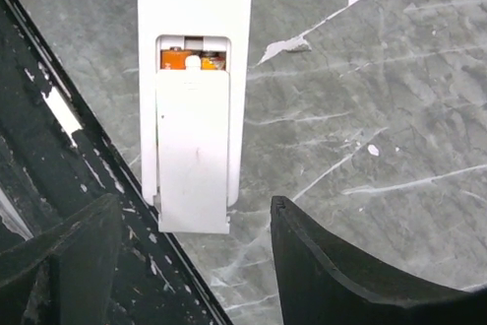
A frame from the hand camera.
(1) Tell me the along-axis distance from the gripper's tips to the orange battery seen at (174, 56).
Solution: 2.9 centimetres
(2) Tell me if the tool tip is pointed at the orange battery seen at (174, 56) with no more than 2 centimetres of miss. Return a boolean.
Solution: false
